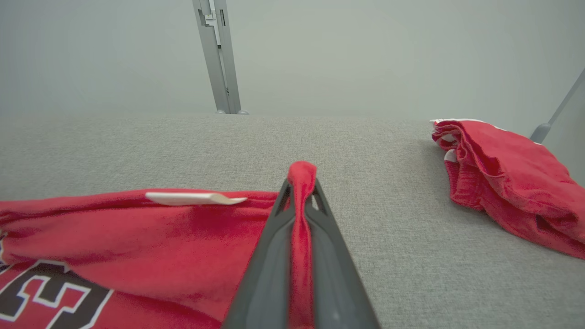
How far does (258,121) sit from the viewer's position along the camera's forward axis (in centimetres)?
36.3

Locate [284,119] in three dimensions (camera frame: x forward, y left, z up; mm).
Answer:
(366, 10, 71)

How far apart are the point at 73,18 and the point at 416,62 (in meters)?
0.924

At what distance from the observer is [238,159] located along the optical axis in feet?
0.884

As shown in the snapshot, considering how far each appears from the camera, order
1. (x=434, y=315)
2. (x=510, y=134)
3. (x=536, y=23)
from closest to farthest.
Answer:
(x=434, y=315) → (x=510, y=134) → (x=536, y=23)

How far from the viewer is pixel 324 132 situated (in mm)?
334

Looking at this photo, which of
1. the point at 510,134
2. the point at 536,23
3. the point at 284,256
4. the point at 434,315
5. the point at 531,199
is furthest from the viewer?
the point at 536,23

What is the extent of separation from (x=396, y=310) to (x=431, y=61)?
64.3 cm

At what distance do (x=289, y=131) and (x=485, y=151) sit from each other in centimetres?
22.4

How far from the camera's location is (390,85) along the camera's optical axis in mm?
628

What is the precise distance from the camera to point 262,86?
25.89 inches

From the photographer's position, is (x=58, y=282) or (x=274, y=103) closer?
(x=58, y=282)

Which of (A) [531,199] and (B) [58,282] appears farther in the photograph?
(A) [531,199]

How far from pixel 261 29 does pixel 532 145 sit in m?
0.573

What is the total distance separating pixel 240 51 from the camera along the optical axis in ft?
1.991

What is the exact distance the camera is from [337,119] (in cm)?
37.7

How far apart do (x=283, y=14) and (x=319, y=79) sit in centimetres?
18.4

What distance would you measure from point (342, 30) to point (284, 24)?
0.146 meters

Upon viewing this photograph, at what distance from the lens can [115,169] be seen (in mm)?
254

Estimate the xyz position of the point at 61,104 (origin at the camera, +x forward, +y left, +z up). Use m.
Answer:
(0.740, 0.776, 0.201)

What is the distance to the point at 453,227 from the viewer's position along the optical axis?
0.197m

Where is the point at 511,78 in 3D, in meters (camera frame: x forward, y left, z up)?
(0.586, -0.603, 0.233)

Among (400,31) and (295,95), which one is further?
(295,95)
